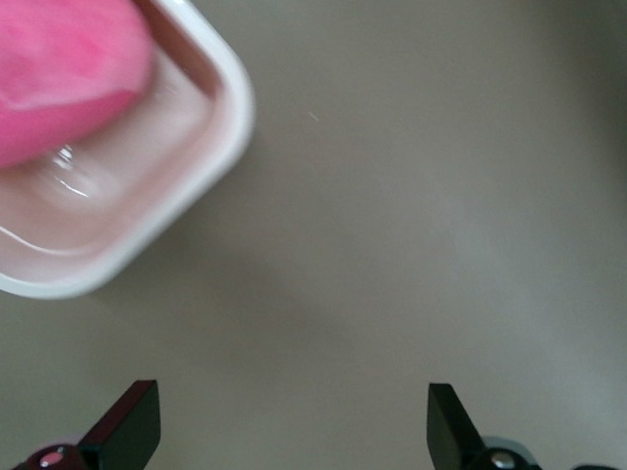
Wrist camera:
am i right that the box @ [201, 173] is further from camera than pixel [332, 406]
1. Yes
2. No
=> 2. No
